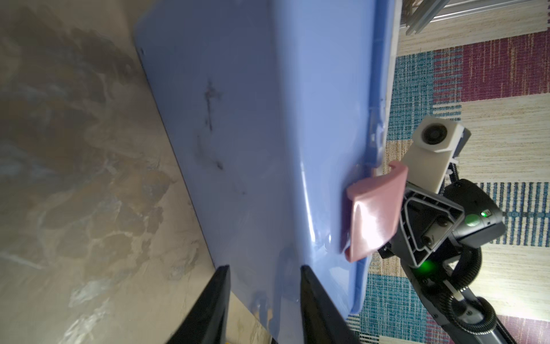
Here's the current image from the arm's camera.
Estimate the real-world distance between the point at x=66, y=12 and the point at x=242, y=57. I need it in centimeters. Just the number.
10.9
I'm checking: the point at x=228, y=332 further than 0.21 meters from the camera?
yes
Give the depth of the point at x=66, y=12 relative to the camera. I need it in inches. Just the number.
4.0
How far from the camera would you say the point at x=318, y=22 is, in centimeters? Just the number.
6.3
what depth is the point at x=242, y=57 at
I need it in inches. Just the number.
2.9
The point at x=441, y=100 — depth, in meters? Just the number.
0.519
